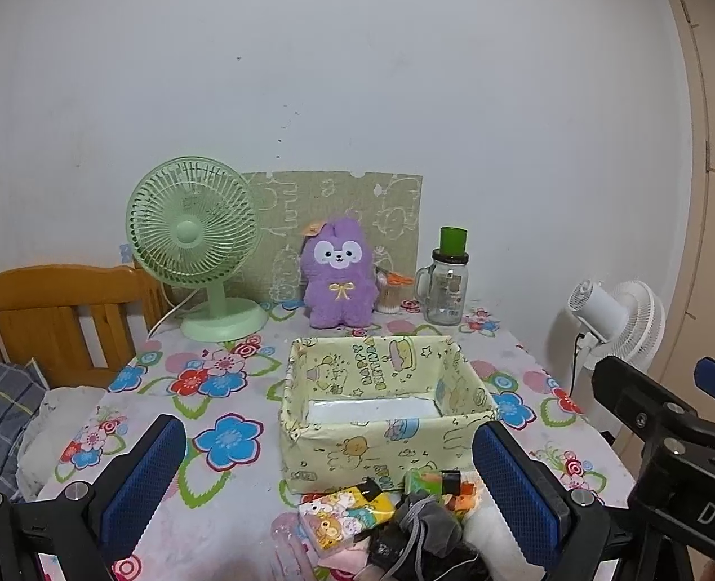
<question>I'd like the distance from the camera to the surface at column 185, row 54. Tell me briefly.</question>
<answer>It's roughly 53.6 cm from the lens.</answer>
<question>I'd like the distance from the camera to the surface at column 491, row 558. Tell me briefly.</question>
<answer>It's roughly 18.5 cm from the lens.</answer>
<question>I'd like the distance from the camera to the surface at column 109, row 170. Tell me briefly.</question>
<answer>It's roughly 59.2 cm from the lens.</answer>
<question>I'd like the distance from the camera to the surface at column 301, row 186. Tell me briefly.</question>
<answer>It's roughly 68.4 cm from the lens.</answer>
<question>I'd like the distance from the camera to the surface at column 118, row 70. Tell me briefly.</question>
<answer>It's roughly 51.2 cm from the lens.</answer>
